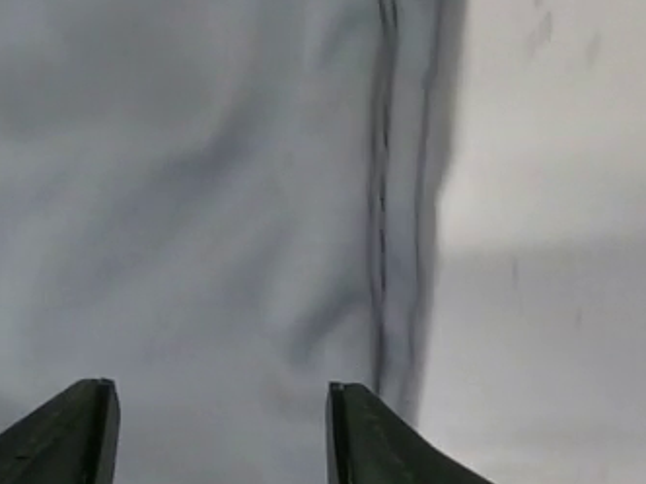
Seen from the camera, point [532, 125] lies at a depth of 22.4 cm.
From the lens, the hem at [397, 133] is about 23.3 cm away.
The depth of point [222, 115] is 24.7 cm.
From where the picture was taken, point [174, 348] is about 26.2 cm away.
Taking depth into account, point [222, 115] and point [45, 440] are 15.7 cm apart.
